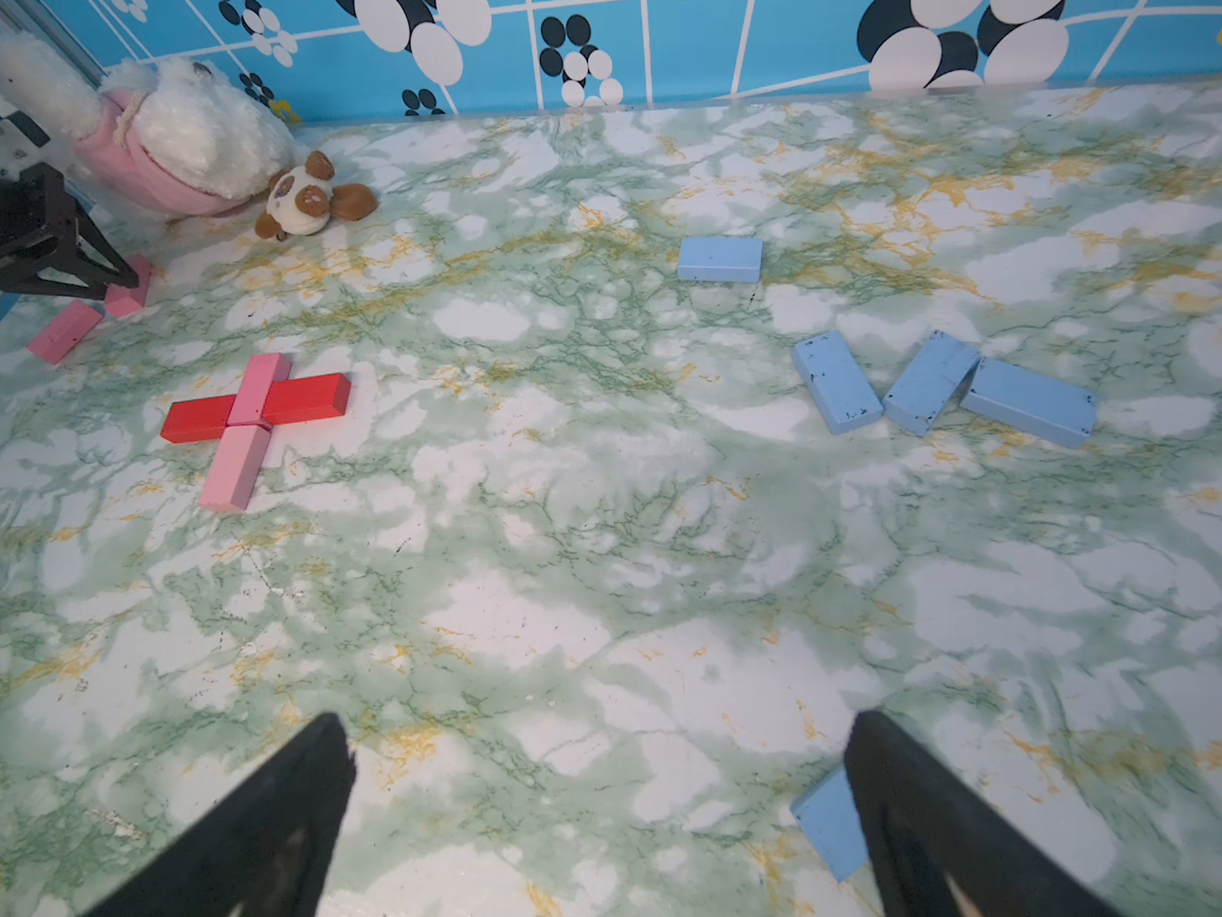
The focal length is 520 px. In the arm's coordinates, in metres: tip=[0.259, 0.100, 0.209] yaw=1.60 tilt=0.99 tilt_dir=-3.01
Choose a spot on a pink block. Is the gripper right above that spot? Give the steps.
Pink block: at (260, 389)
Spot straight below the gripper: (647, 756)
Error right in the picture ≈ -0.293 m
Error up in the picture ≈ 0.234 m
Picture right, in the arm's axes = (cos(yaw), sin(yaw)) = (cos(1.60), sin(1.60)) = (-0.029, 1.000)
Picture up, in the arm's axes = (-sin(yaw), cos(yaw)) = (-1.000, -0.029)
Move = error right × picture right + error up × picture up = -0.293 × (-0.029, 1.000) + 0.234 × (-1.000, -0.029) = (-0.226, -0.300) m
New position = tip + move = (0.259, 0.100) + (-0.226, -0.300) = (0.033, -0.200) m
Length of the move = √((-0.226)² + (-0.300)²) = 0.376 m
Lined up (within 0.02 m)? 0.376 ≥ 0.02, so no
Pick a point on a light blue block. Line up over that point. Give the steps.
Light blue block: at (828, 820)
Spot straight below the gripper: (647, 756)
Error right in the picture ≈ 0.080 m
Error up in the picture ≈ -0.023 m
Picture right, in the arm's axes = (cos(yaw), sin(yaw)) = (cos(1.60), sin(1.60)) = (-0.029, 1.000)
Picture up, in the arm's axes = (-sin(yaw), cos(yaw)) = (-1.000, -0.029)
Move = error right × picture right + error up × picture up = 0.080 × (-0.029, 1.000) + (-0.023) × (-1.000, -0.029) = (0.021, 0.081) m
New position = tip + move = (0.259, 0.100) + (0.021, 0.081) = (0.280, 0.181) m
Length of the move = √(0.021² + 0.081²) = 0.084 m
Lined up to begin with (within 0.02 m)? 0.084 ≥ 0.02, so no
